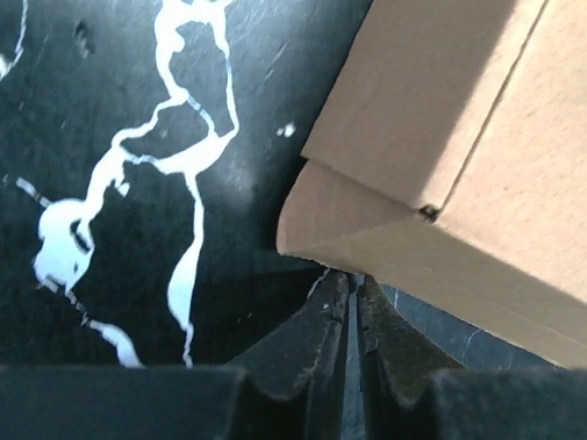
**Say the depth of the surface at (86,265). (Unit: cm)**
12.0

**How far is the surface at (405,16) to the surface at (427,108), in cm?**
3.1

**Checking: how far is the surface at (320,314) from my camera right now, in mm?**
110

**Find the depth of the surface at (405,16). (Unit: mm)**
113

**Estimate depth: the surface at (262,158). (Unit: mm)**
129

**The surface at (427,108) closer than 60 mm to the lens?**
no

